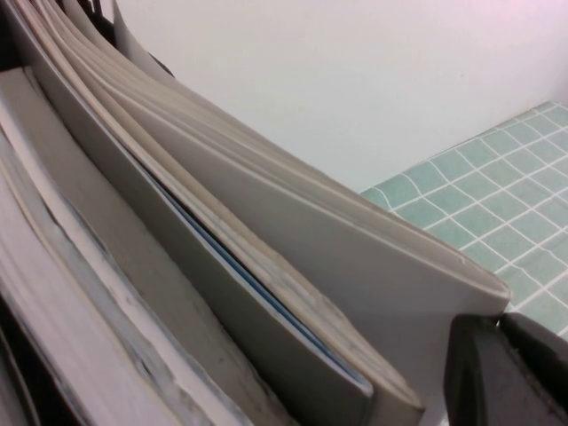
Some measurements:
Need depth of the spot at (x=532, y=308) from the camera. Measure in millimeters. The spot at (x=532, y=308) sits about 482 millimeters away.
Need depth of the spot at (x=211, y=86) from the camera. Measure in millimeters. The spot at (x=211, y=86) sits about 401 millimeters away.
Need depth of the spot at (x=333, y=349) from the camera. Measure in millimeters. The spot at (x=333, y=349) sits about 94 millimeters away.
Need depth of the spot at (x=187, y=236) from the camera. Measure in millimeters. The spot at (x=187, y=236) sits about 120 millimeters away.
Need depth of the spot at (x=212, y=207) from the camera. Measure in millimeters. The spot at (x=212, y=207) sits about 123 millimeters away.
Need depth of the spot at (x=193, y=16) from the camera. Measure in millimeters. The spot at (x=193, y=16) sits about 359 millimeters away.
